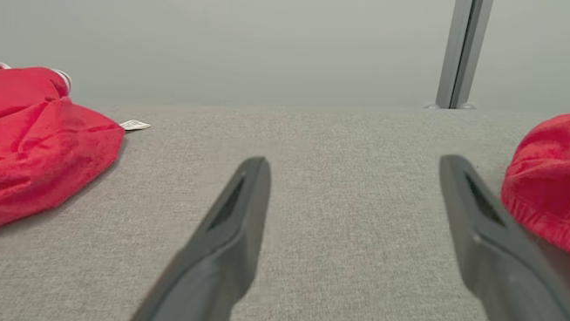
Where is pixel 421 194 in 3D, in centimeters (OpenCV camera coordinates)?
(9.9, 2.6, 30.3)

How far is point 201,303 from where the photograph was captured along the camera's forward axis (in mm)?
73

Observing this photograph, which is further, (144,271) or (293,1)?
(293,1)

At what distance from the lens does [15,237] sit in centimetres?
28.5

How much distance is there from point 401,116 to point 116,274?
0.296 metres

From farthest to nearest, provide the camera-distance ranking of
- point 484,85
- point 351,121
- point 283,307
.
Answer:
point 484,85
point 351,121
point 283,307

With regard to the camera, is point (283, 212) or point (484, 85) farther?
point (484, 85)

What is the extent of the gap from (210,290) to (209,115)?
367 mm

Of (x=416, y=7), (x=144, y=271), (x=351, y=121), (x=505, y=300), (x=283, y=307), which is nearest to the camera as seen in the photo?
(x=505, y=300)

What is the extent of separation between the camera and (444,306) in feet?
0.733

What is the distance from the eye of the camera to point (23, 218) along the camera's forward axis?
0.299 meters

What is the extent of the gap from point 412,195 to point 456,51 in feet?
1.631

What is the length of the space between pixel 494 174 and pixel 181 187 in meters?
0.239

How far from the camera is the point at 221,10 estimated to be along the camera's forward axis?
675 millimetres

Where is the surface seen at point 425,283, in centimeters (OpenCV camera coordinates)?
(8.0, 7.0, 23.7)

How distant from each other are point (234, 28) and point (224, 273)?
657 millimetres

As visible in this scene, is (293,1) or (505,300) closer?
(505,300)

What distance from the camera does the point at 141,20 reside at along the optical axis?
2.261ft

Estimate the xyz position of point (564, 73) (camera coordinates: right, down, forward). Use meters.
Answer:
(0.517, -0.161, 0.713)

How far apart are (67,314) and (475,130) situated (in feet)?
1.153

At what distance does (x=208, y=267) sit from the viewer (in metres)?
0.077

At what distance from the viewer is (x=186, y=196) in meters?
0.312

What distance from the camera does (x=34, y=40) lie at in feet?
2.328
